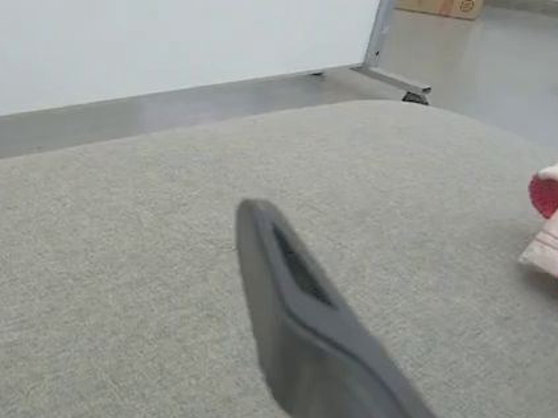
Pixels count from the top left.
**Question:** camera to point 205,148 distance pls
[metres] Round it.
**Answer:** Roughly 0.4 meters.

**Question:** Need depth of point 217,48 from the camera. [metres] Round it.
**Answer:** 1.3 meters, roughly.

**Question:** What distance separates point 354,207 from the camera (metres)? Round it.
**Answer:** The depth is 0.4 meters.

